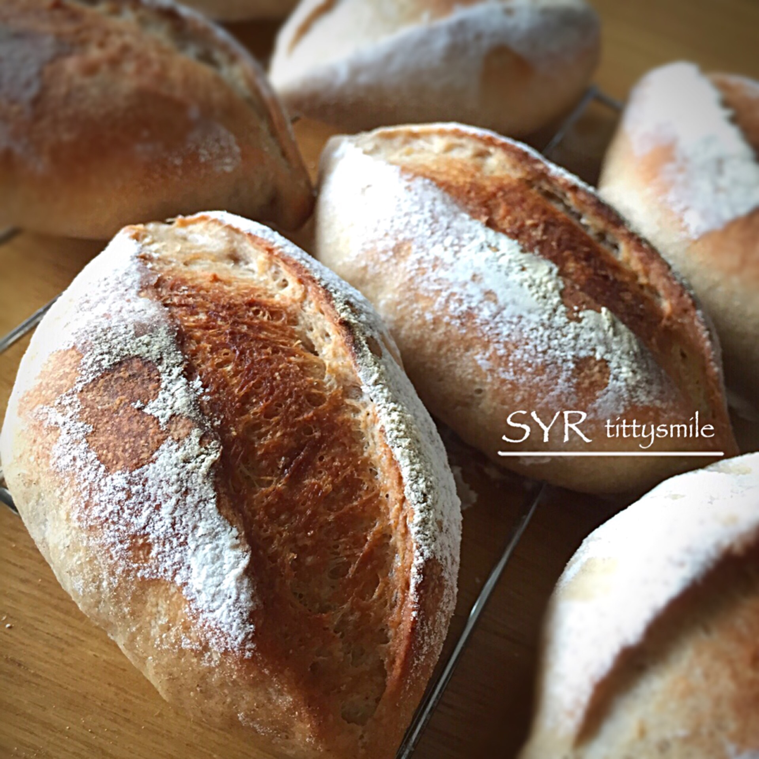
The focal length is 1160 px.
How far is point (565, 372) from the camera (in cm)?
25.4
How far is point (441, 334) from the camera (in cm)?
26.1
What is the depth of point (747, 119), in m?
0.31
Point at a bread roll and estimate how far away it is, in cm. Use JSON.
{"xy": [518, 301], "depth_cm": 25.7}
